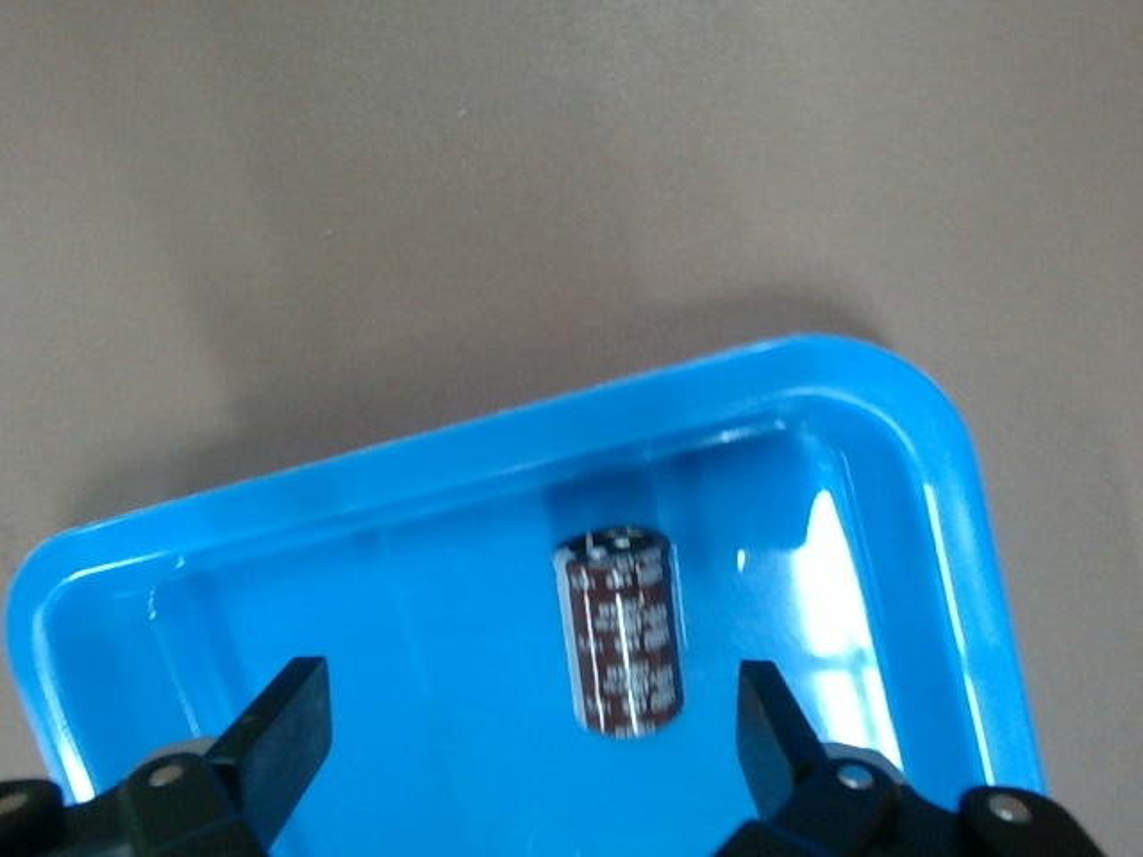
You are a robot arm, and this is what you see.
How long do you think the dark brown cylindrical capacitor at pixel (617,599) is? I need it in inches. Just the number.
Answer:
2.0
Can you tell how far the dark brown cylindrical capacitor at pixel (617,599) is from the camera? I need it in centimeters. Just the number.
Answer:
16.7
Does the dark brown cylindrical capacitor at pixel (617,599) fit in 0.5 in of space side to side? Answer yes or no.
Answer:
No
